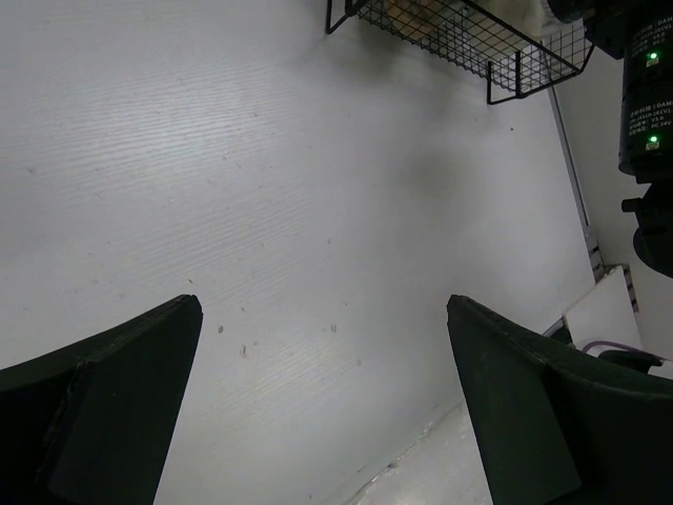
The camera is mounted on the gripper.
The estimated depth of the point at column 656, row 326 from the camera is 68.8 centimetres.
From the camera's viewpoint, the farther of the point at column 489, row 417 and the point at column 221, row 265 is the point at column 221, row 265.
Out of the point at column 83, row 208 and the point at column 536, row 60, the one further from the camera is the point at column 536, row 60.
